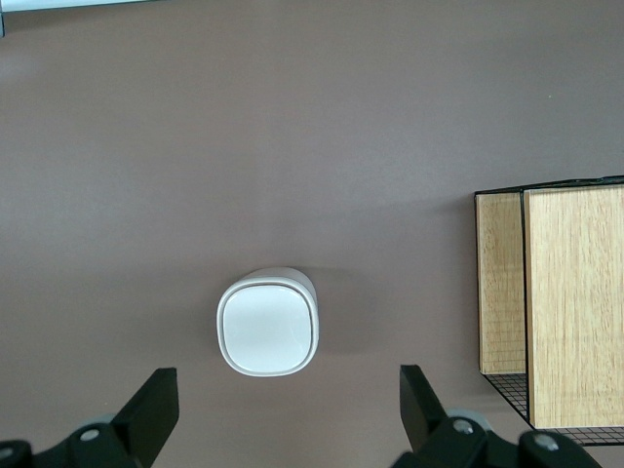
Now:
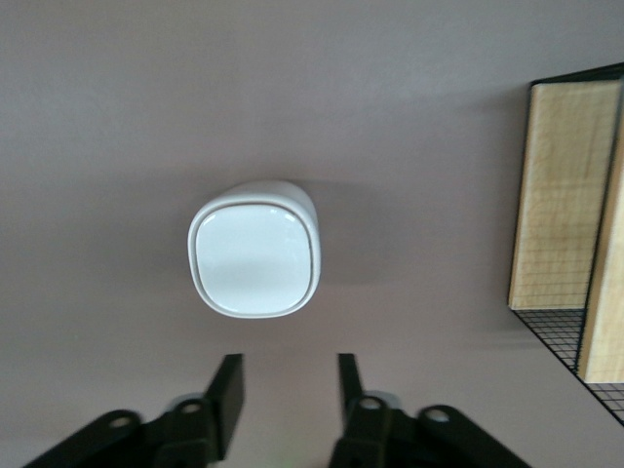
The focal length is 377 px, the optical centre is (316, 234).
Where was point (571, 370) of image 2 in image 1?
[526, 420]
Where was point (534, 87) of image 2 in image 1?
[476, 196]
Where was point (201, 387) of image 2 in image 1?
[212, 454]
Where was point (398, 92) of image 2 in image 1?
[376, 200]
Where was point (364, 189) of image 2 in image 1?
[353, 274]
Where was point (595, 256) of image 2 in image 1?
[525, 321]
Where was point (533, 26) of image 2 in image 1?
[471, 155]
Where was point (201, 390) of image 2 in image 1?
[212, 457]
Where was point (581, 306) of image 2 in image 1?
hidden
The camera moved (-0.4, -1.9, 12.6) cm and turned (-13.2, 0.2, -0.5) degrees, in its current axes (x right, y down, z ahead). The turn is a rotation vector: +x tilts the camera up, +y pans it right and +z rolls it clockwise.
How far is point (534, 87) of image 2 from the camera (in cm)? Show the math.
Match in image 1: (476, 196)
Lens distortion: small
With the camera's turn undone = (476, 196) rotated by (13.2, -0.2, 0.5) degrees = (483, 106)
Disparity in x = 483 - 534 = -51 px
Pixels from centre = 483 - 316 = 167 px
Depth = (focal length * move right - pixels from centre * move ahead) / disparity = (377 * (-0.4) - 167 * 12.6) / (-51) = (-150.8 - 2104.2) / (-51) = -2255 / (-51) = 44.2 cm
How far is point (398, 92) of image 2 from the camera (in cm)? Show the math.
Match in image 1: (376, 200)
Lens distortion: small
With the camera's turn undone = (376, 200) rotated by (13.2, -0.2, 0.5) degrees = (378, 110)
Disparity in x = 378 - 398 = -20 px
Pixels from centre = 378 - 316 = 62 px
Depth = (focal length * move right - pixels from centre * move ahead) / disparity = (377 * (-0.4) - 62 * 12.6) / (-20) = (-150.8 - 781.2) / (-20) = -932 / (-20) = 46.6 cm
